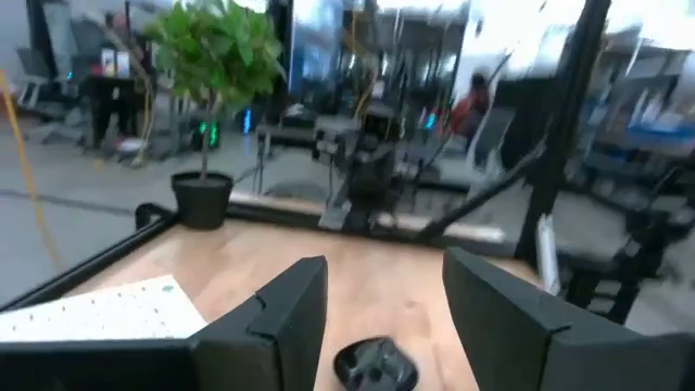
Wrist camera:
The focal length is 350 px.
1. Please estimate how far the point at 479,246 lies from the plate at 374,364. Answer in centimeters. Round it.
47 centimeters.
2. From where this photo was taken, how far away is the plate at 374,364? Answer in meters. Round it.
0.38 meters.
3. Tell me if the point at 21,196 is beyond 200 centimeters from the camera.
Yes.
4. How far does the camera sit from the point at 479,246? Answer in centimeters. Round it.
76 centimeters.
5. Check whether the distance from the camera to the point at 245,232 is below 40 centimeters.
No.
